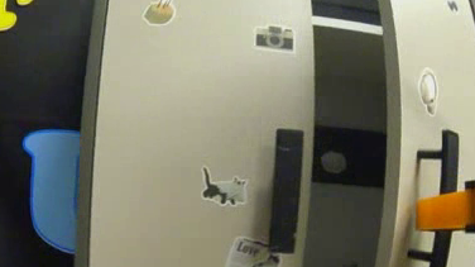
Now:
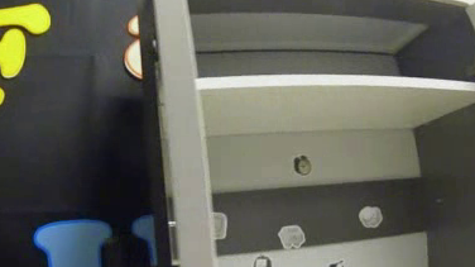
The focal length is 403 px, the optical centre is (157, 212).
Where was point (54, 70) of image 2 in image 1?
[63, 0]
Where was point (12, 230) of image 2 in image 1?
[6, 135]
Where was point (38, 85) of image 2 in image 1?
[47, 12]
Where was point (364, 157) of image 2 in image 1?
[335, 103]
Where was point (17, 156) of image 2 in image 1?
[19, 73]
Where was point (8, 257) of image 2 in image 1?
out of view
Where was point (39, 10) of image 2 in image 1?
out of view
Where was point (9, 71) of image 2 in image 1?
out of view
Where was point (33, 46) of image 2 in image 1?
out of view
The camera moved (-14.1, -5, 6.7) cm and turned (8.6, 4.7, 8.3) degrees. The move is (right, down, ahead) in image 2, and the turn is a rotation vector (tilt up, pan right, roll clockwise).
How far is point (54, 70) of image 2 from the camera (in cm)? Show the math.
Match in image 1: (63, 0)
Lens distortion: too large to triangulate
Estimated depth: about 83.1 cm
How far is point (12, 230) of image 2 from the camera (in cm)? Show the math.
Match in image 1: (6, 135)
Lens distortion: too large to triangulate
Estimated depth: about 80.0 cm
